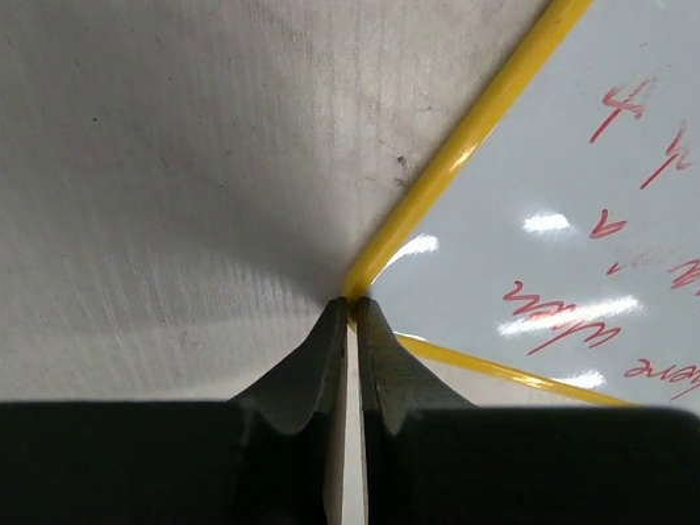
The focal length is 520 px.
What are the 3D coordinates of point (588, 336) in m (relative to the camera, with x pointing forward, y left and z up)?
(0.180, -0.085, -0.027)

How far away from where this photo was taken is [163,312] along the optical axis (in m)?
0.13

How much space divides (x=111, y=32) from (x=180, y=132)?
0.02m

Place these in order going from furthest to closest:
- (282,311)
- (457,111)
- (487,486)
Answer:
(282,311) → (457,111) → (487,486)

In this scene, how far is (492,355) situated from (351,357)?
5.5 cm

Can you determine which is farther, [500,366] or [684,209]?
[500,366]

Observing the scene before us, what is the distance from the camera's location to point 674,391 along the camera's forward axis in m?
0.23

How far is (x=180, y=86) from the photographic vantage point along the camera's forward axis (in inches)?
3.77

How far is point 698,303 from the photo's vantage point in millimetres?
183

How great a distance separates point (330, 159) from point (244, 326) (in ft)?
0.18

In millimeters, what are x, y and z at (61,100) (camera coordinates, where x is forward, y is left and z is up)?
(93, 53, 30)

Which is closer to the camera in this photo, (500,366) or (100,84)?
(100,84)

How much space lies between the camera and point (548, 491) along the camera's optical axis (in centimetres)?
2.8

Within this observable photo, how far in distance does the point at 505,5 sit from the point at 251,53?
5.1 centimetres

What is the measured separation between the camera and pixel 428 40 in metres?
0.10

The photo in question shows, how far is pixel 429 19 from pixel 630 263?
0.11 m

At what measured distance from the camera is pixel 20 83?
90 mm

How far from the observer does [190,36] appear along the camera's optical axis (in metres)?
0.09

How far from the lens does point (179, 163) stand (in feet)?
0.35

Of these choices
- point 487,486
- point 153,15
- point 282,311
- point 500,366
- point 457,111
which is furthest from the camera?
point 500,366

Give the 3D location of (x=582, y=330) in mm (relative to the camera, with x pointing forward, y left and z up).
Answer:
(177, -81, -24)

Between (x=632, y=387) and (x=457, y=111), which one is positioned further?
(x=632, y=387)

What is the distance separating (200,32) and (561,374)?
0.567 ft
